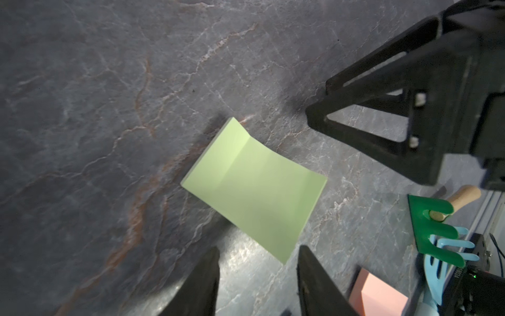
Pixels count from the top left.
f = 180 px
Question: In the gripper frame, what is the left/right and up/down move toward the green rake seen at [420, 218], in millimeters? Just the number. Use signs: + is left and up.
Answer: (-204, -75)

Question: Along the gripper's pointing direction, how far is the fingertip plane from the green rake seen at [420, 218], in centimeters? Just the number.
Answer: 9.9

